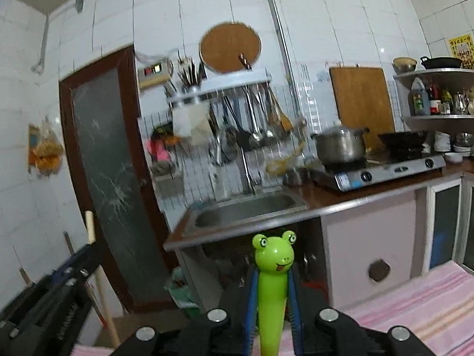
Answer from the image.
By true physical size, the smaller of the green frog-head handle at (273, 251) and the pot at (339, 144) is the green frog-head handle.
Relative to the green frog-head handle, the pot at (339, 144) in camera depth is farther.
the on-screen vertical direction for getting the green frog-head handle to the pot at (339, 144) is up
